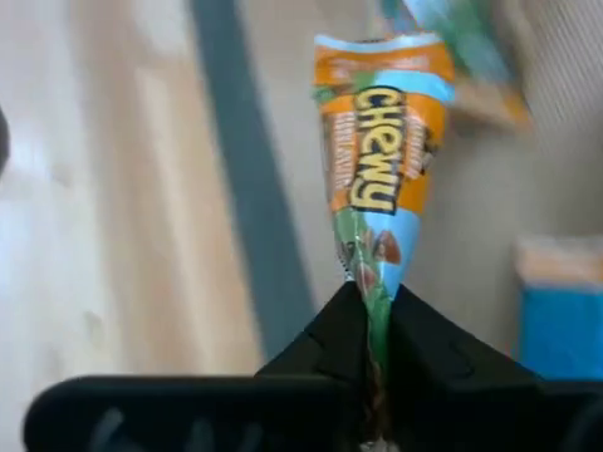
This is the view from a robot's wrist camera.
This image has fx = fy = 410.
The camera is separated from the spot at pixel (574, 221) by 11.0cm.
Going straight from the spot at pixel (60, 289) to the spot at pixel (240, 360) covers 9.9cm.
Relative to the camera, the spot at pixel (186, 176) sits at a depth of 17.2cm.
From the lens, the spot at pixel (240, 360) is about 14.8cm away.
From the spot at pixel (574, 221) to the spot at pixel (25, 182) it is 24.2cm.
The spot at pixel (20, 54) sits 23.5cm from the camera.
